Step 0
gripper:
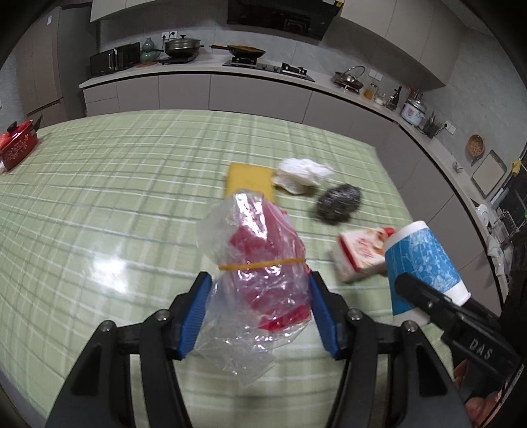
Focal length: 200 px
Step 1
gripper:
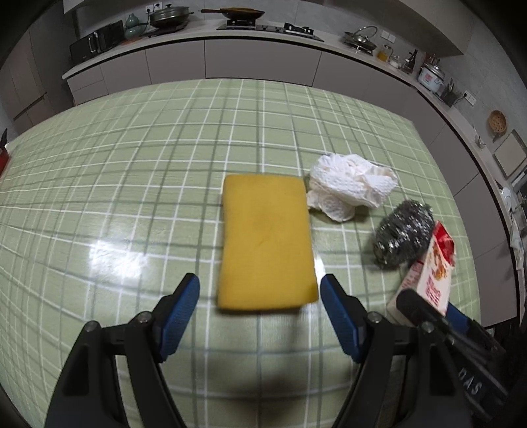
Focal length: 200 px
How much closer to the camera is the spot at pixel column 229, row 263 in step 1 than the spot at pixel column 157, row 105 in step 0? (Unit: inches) 46.3 inches
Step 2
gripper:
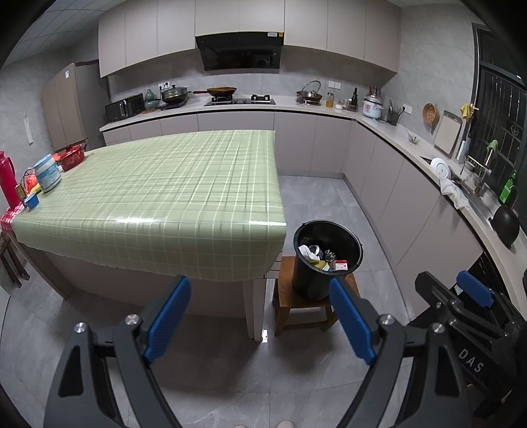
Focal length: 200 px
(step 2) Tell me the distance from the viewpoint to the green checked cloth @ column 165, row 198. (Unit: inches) 18.5 inches
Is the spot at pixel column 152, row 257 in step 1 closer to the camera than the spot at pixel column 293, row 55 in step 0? yes
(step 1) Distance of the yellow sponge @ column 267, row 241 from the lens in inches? 5.1 inches
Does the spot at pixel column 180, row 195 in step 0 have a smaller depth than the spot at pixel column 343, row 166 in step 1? no
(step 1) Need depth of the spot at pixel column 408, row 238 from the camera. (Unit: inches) 5.0 inches
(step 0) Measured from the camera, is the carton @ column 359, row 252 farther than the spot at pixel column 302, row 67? no
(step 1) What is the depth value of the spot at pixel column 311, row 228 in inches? 6.5 inches
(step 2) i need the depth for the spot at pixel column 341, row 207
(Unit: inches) 72.9 inches
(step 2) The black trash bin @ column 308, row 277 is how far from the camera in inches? 24.4 inches
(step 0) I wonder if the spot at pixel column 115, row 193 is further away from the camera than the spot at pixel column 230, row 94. no
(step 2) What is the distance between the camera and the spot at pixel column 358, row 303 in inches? 3.5 inches
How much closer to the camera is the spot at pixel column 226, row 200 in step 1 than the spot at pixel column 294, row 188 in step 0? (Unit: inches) 5.7 inches
